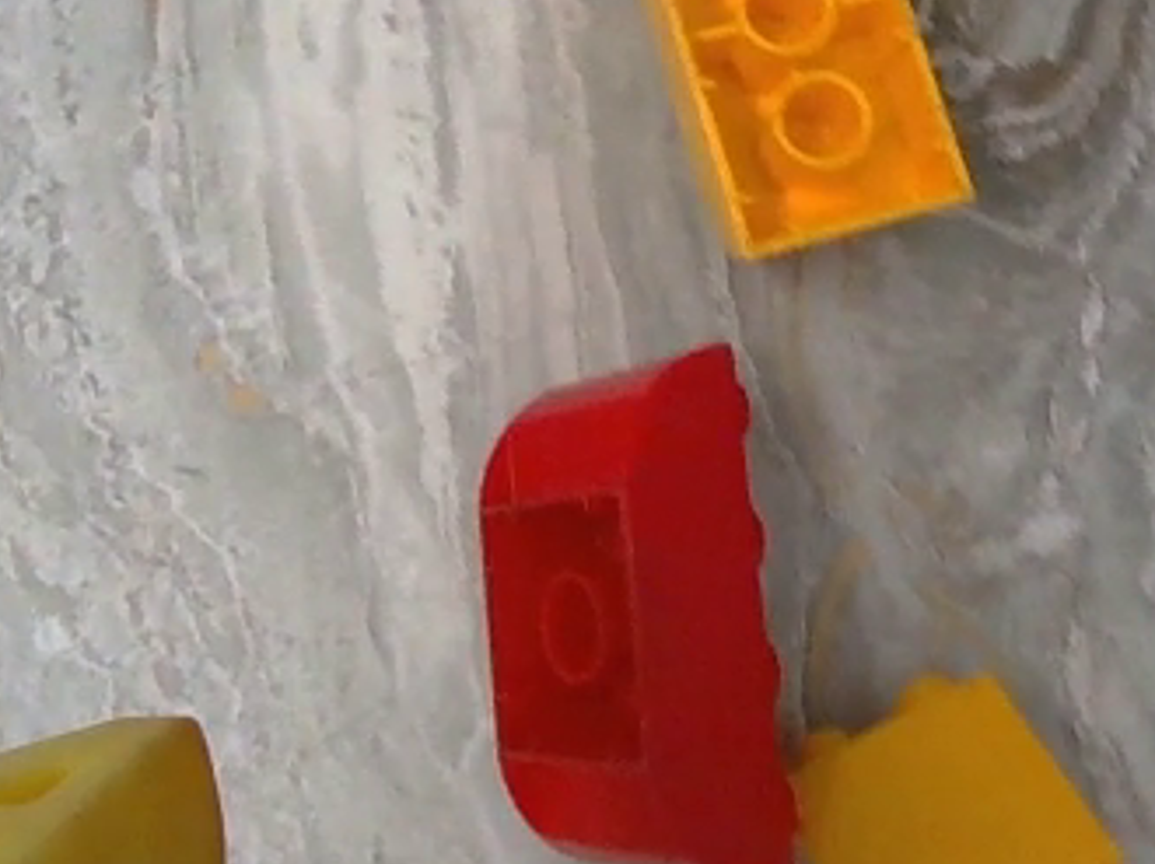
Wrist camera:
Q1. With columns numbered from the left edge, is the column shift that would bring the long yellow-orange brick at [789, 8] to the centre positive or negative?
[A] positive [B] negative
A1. [B]

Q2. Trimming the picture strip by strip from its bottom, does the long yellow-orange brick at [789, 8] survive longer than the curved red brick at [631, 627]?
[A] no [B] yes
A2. [B]

